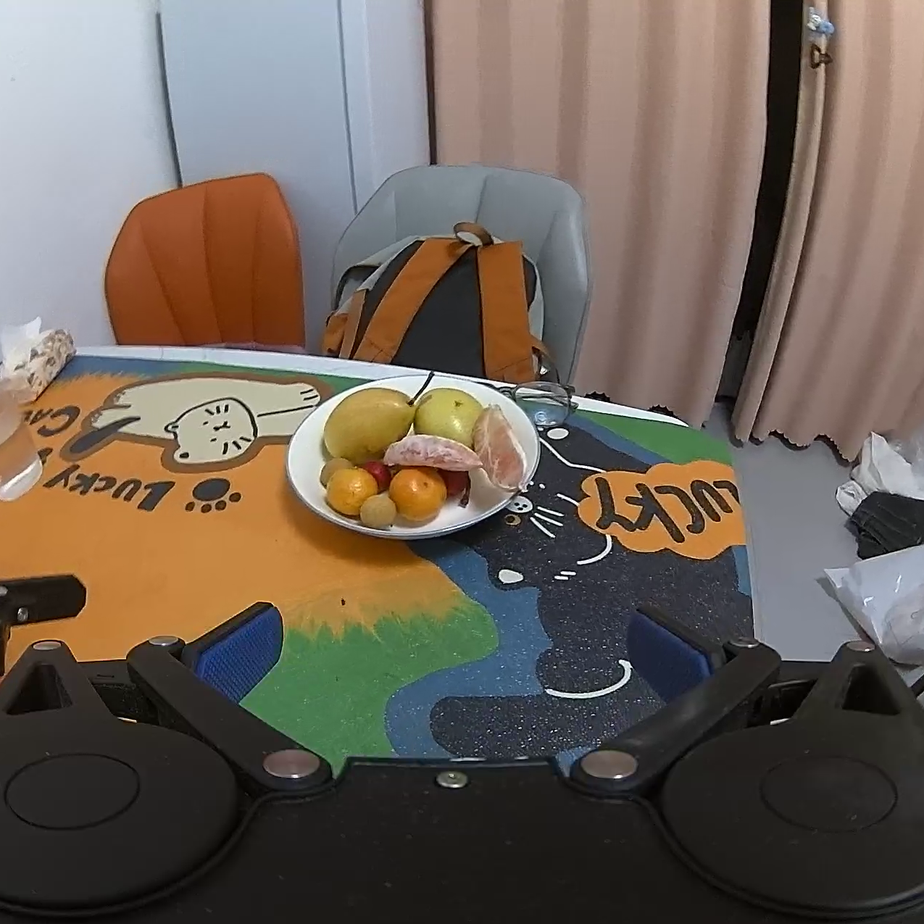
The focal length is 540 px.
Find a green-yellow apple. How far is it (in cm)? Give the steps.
Location: (448, 413)
Endpoints: (416, 406), (476, 422)
Span in the image = sqrt((476 - 416)^2 + (422 - 406)^2) = 62 px
True span: about 5.1 cm
Depth = focal length * true span / span in the image = 540 * 5.1 / 62 = 44.4 cm
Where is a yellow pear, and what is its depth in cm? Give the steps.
Location: (364, 421)
Endpoints: (334, 457), (399, 391)
Span in the image = sqrt((399 - 334)^2 + (457 - 391)^2) = 93 px
True span: about 7.9 cm
Depth = focal length * true span / span in the image = 540 * 7.9 / 93 = 45.9 cm
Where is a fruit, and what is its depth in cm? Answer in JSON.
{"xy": [406, 456], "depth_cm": 40.3}
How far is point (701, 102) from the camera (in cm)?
105.9
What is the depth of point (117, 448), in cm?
52.1
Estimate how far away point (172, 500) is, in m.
0.456
